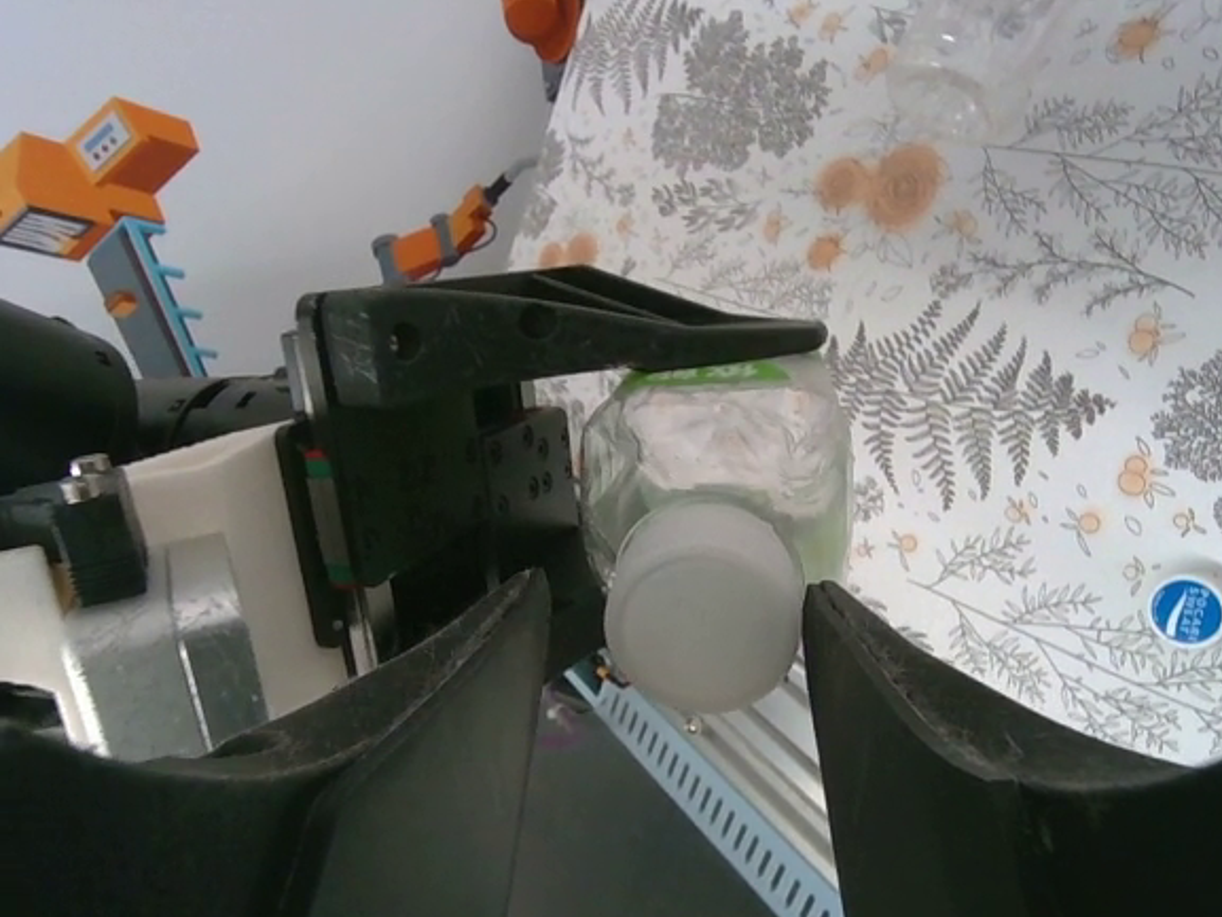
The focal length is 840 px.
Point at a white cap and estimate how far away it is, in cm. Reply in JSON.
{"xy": [704, 615], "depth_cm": 13.1}
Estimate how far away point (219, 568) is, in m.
0.129
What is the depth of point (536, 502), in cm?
23.8
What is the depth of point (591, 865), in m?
0.583
